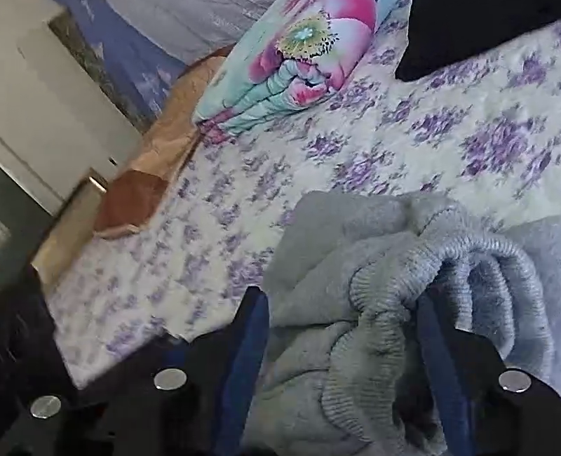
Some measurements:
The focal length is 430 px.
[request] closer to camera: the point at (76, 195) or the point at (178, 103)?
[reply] The point at (178, 103).
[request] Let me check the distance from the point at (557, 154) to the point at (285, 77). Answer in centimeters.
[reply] About 45.5 centimetres.
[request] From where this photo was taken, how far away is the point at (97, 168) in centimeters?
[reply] About 187.8 centimetres.
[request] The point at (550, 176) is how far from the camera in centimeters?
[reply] About 25.2 centimetres.
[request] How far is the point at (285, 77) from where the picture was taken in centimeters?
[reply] About 63.0 centimetres.
